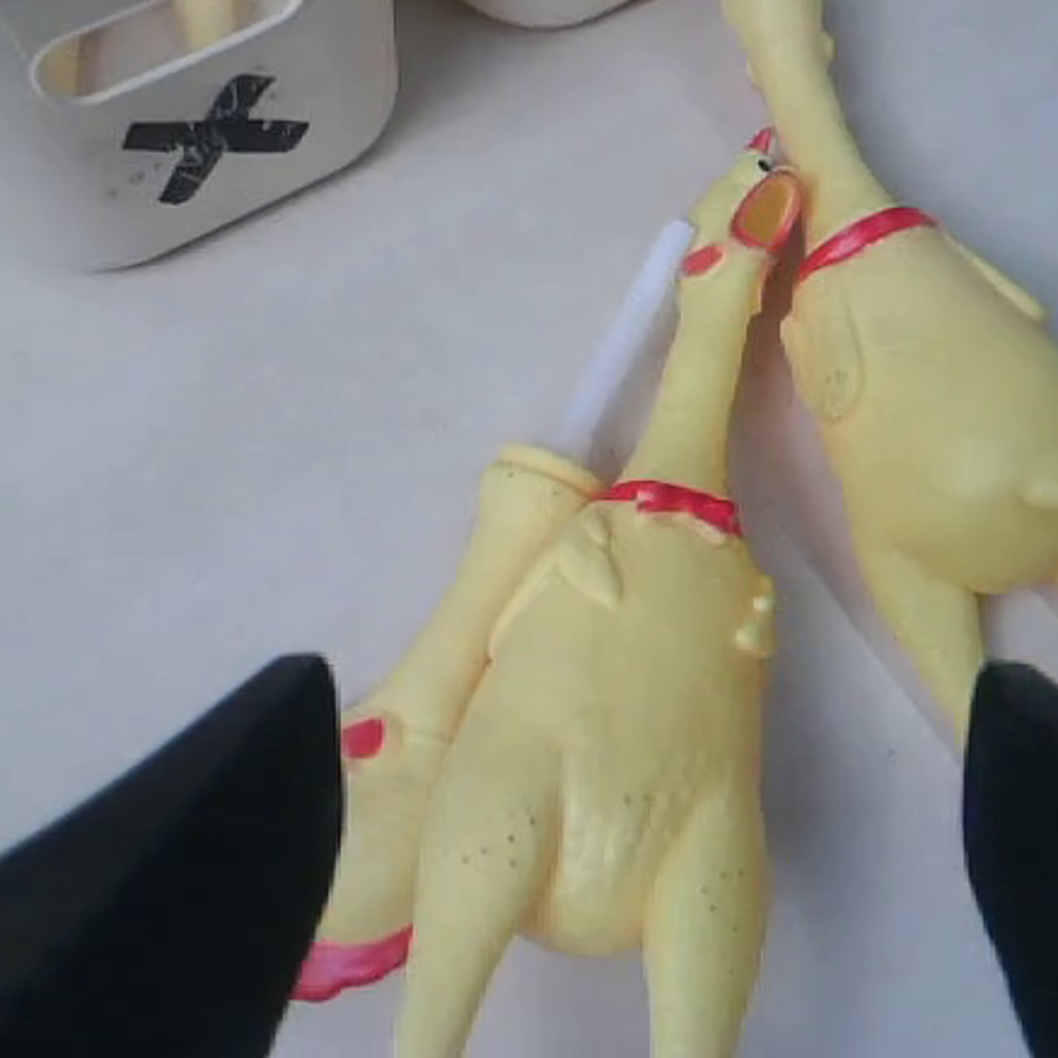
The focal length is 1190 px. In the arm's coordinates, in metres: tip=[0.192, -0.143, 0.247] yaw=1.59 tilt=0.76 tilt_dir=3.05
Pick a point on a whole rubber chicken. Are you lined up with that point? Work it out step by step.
Whole rubber chicken: at (974, 443)
Where the gripper would land if lowered vertically: (572, 851)
Gap right in the picture ≈ 0.114 m
Gap up in the picture ≈ 0.114 m
Picture right, in the arm's axes = (cos(yaw), sin(yaw)) = (cos(1.59), sin(1.59)) = (-0.019, 1.000)
Picture up, in the arm's axes = (-sin(yaw), cos(yaw)) = (-1.000, -0.019)
Move = gap right × picture right + gap up × picture up = 0.114 × (-0.019, 1.000) + 0.114 × (-1.000, -0.019) = (-0.116, 0.112) m
Goal = tip + move = (0.192, -0.143) + (-0.116, 0.112) = (0.076, -0.031) m
Distance to move = √((-0.116)² + 0.112²) = 0.161 m
Lined up (within 0.02 m)? 0.161 ≥ 0.02, so no
